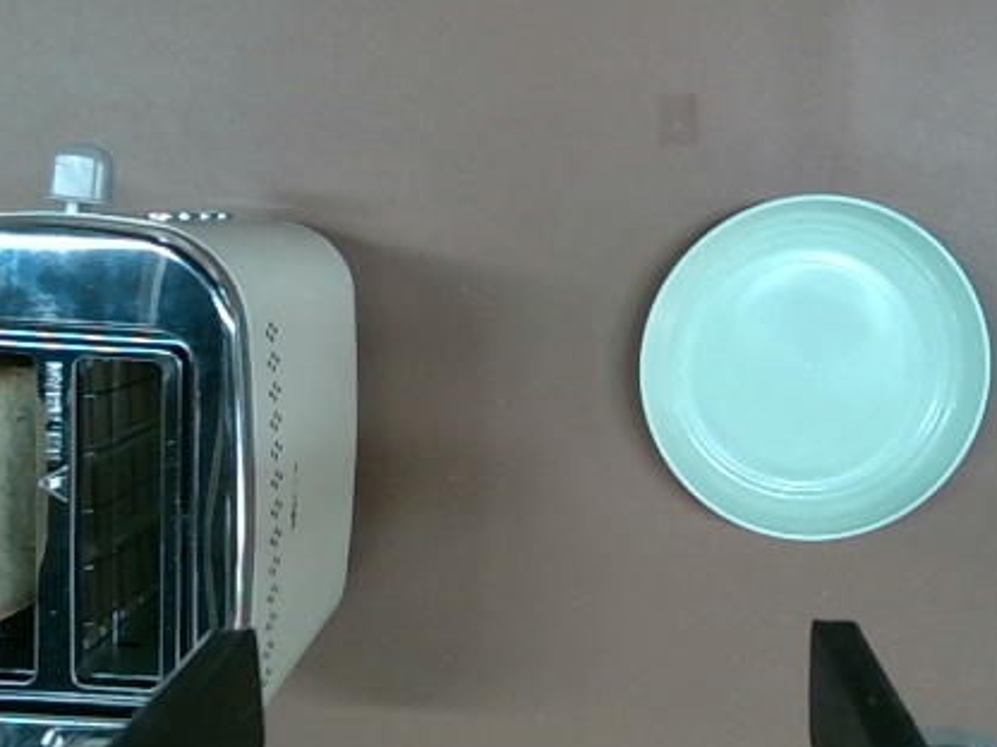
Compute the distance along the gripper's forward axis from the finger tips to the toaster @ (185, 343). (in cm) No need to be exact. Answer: about 21 cm
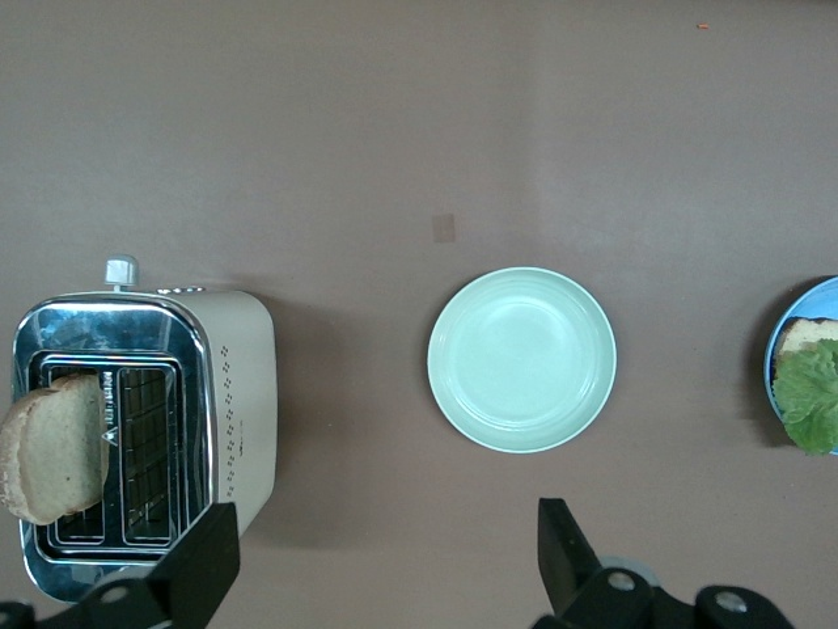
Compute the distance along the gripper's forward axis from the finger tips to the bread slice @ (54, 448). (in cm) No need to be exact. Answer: about 20 cm
